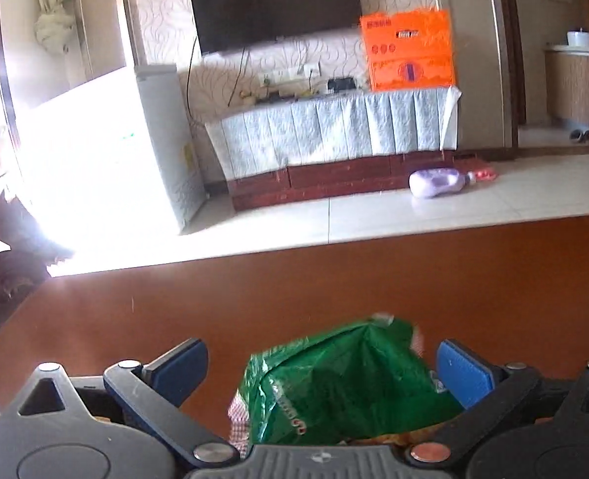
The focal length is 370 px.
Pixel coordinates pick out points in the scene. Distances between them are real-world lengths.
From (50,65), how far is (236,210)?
1727 mm

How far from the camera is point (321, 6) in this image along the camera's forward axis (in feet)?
5.774

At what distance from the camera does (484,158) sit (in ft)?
6.763

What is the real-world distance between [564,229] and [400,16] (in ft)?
4.851

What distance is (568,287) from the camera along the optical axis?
0.849 ft

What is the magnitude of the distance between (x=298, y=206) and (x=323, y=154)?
0.976 ft

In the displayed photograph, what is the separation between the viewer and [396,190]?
6.020ft

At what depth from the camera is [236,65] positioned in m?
2.039

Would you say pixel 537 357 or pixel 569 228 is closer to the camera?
pixel 537 357

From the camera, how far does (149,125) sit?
5.309 ft

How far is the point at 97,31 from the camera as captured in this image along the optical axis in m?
1.950

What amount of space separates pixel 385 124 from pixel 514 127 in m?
1.015

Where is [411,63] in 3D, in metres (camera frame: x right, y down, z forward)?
(0.534, -0.835, 1.531)

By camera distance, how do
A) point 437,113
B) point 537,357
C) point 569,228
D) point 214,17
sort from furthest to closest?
point 214,17 > point 437,113 > point 569,228 > point 537,357

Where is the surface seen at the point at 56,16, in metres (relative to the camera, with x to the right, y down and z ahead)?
(-1.604, -1.482, 1.707)

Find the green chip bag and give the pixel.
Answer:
(348,386)

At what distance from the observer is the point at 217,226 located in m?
1.853

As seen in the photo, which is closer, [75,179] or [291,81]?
[75,179]
